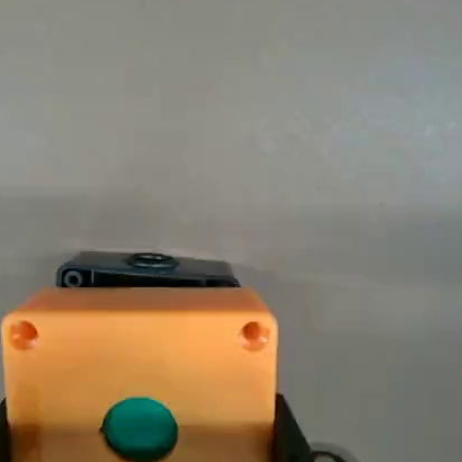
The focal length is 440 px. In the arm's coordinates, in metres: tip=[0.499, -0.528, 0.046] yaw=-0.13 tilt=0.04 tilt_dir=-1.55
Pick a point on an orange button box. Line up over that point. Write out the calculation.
Orange button box: at (139, 403)
Where the gripper would land: (149, 403)
Offset right in the picture ≈ -0.001 m
Offset up in the picture ≈ 0.015 m
Picture right, in the arm's axes = (cos(yaw), sin(yaw)) = (cos(-0.13), sin(-0.13)) = (0.992, -0.130)
Picture up, in the arm's axes = (-sin(yaw), cos(yaw)) = (0.130, 0.992)
Move = offset right · picture right + offset up · picture up = -0.001 · (0.992, -0.130) + 0.015 · (0.130, 0.992) = (0.001, 0.015) m
New position = tip + move = (0.499, -0.528) + (0.001, 0.015) = (0.500, -0.513) m
Distance to move = √(0.001² + 0.015²) = 0.015 m
Lined up before the move (within 0.02 m)? 0.015 < 0.02, so yes
